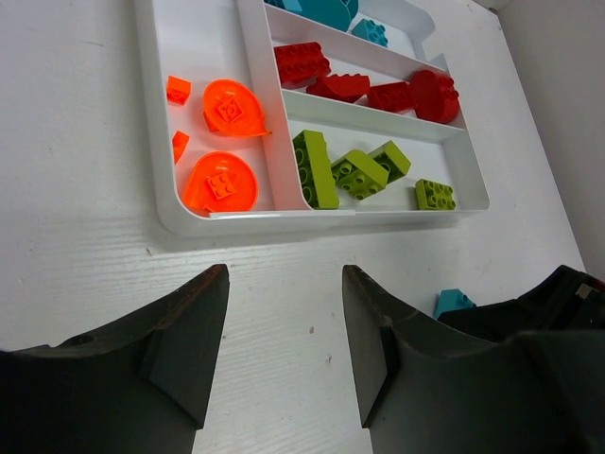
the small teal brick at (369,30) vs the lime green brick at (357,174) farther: The small teal brick
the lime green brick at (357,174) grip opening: 4.5cm
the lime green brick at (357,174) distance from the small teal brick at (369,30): 19.2cm
